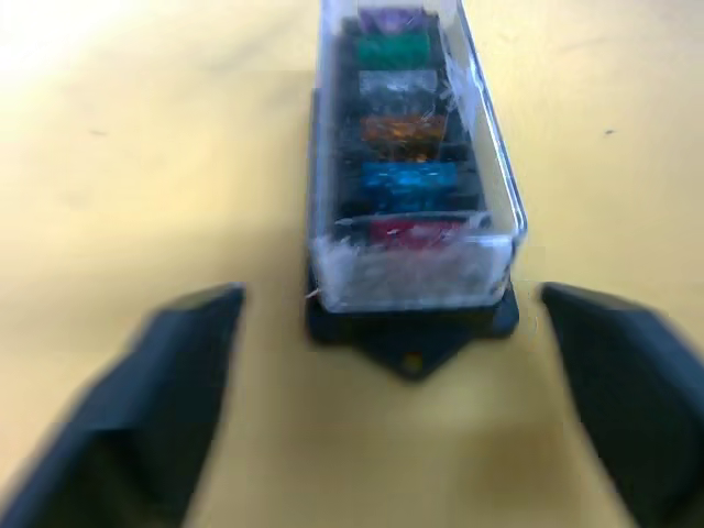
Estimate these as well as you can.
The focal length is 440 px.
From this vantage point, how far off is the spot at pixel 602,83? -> Close to 0.160 m.
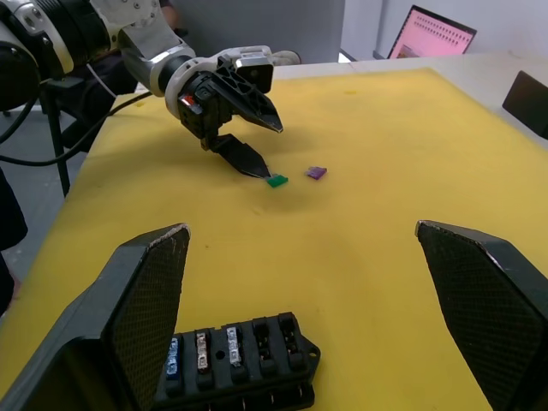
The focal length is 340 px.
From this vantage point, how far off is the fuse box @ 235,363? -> Close to 0.168 m.
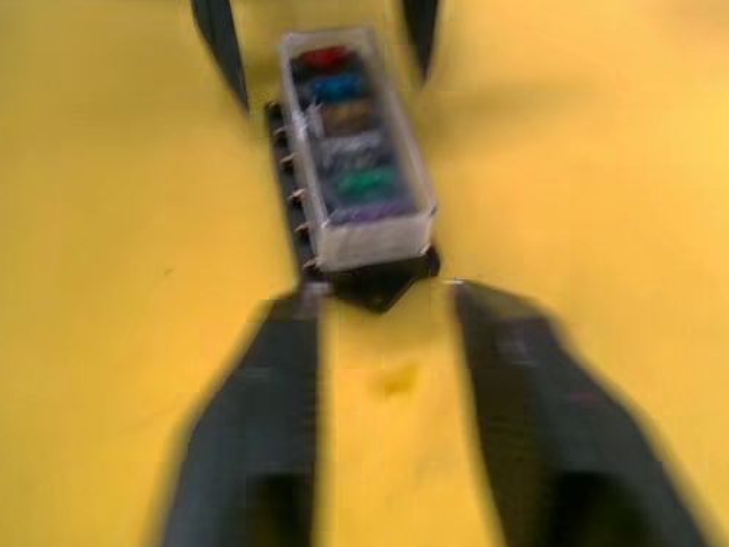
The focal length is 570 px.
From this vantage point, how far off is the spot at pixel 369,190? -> Close to 0.192 m.
